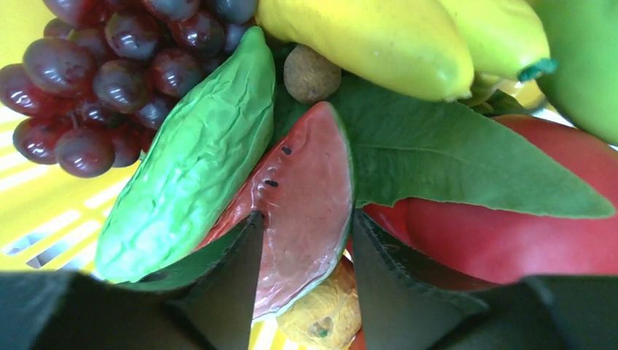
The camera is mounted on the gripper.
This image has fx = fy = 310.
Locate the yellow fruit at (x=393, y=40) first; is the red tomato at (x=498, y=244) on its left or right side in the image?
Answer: Right.
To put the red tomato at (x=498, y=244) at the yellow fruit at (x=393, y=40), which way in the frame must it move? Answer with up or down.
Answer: Up.
